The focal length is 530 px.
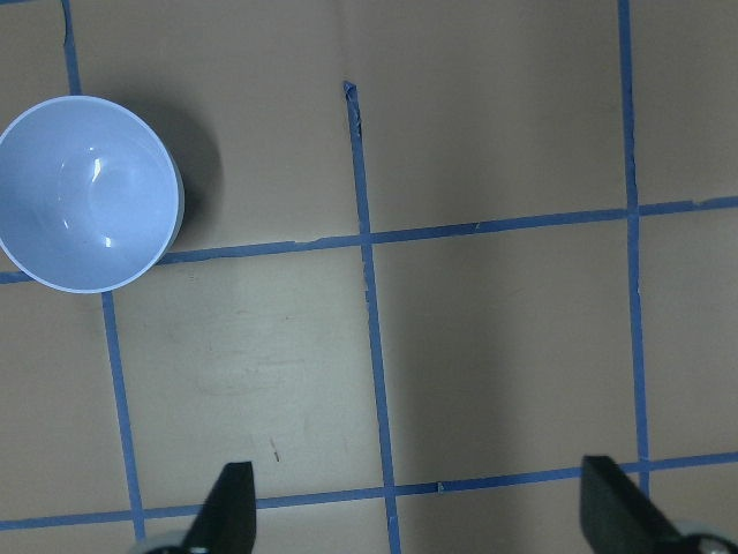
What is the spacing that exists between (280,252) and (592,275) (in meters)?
0.281

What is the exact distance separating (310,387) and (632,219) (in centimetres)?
32.7

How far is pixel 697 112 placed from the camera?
18.40 inches

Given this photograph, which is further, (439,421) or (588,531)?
(439,421)

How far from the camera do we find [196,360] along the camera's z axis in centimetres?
48.9

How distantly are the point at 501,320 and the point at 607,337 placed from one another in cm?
9.9

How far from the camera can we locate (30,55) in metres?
0.464

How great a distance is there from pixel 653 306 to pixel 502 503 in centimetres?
22.9

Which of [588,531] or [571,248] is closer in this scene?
[588,531]

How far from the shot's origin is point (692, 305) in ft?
1.588

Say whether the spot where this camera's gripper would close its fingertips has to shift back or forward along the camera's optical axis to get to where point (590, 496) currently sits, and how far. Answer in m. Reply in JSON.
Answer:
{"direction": "back", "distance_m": 0.022}

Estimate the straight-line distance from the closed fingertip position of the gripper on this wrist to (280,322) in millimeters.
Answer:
340

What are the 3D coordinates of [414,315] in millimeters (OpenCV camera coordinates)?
(39, 33, 486)

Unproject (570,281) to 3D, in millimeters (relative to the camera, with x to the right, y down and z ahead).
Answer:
(179, 2, 483)

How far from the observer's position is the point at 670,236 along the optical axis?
1.569ft

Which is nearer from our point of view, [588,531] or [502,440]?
[588,531]

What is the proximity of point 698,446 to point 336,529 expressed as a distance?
0.347m

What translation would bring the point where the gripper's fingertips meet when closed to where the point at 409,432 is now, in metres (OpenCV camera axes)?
(0.023, 0.084, 0.336)

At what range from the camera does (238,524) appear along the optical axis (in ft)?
0.423

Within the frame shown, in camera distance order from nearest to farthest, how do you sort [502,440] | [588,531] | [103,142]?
[588,531] < [103,142] < [502,440]

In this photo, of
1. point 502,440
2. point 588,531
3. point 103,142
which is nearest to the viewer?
point 588,531

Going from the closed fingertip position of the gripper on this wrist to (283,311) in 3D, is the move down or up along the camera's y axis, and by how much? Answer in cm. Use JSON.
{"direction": "up", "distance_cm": 2.9}

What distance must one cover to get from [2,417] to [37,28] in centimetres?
35.2

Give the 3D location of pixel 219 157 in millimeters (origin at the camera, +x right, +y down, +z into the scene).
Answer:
(-135, -108, 473)

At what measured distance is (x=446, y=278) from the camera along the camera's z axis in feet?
1.583

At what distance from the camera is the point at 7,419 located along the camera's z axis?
495 millimetres

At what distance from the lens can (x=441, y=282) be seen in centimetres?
48.3
